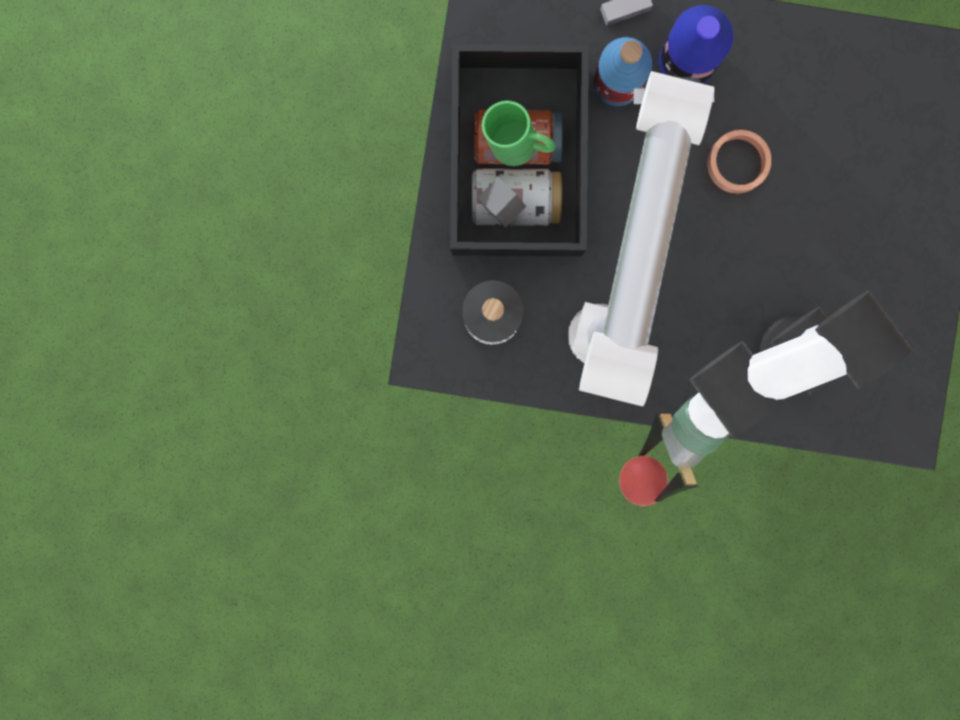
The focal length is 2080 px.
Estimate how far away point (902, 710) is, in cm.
390.5
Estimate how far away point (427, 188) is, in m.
3.226
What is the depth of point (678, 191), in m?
2.542
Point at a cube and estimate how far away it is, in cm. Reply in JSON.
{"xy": [501, 202], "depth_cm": 308.2}
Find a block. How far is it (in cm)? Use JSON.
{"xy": [624, 9], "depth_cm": 318.6}
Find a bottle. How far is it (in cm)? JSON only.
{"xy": [622, 71], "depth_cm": 299.8}
